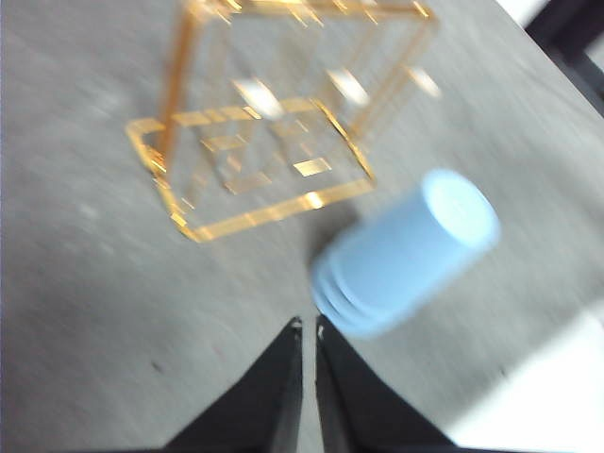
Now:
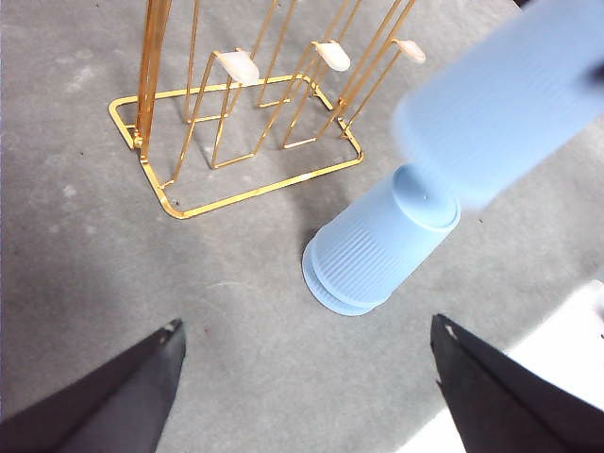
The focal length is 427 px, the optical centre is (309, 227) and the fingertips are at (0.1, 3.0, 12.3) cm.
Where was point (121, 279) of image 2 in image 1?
[137, 298]
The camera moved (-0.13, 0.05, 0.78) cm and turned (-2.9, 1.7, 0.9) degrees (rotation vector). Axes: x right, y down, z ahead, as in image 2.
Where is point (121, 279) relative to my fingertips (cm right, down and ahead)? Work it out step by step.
In image 1: (137, 298)
Lens distortion: small
Corrected for the turn = (137, 298) rotated by (2.9, -1.7, -0.9) degrees = (124, 279)
Disparity in x = 124 − 121 = 3 px, too small to triangulate
Estimated depth ≈ 31.3 cm
Right of the camera = (x − centre x) × depth ÷ focal length = (121 − 309) × 31.3 ÷ 427 = -13.8 cm
Down from the camera = (y − centre y) × depth ÷ focal length = (279 − 227) × 31.3 ÷ 427 = 3.8 cm
Offset = (right, down, depth) − fingertips = (-13.8, 3.8, 31.3) − (0.1, 3.0, 12.3) = (-13.9, 0.8, 19.0) cm
Between the fingers? no
